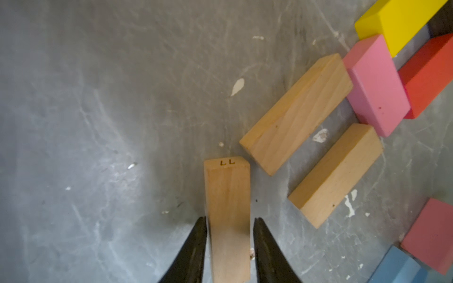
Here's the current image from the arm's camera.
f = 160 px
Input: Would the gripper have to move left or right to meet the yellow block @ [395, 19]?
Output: right
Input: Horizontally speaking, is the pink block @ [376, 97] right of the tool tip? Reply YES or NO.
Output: YES
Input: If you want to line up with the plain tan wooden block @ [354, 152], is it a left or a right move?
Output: right
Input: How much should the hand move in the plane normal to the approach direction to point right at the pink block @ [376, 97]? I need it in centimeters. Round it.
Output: 10 to the right; 6 up
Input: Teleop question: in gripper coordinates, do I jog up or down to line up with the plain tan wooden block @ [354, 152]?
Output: up
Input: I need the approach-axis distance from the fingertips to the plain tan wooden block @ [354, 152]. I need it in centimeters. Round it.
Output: 3
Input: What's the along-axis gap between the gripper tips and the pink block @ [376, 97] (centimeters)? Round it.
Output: 4
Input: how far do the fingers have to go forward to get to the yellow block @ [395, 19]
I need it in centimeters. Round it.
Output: 6
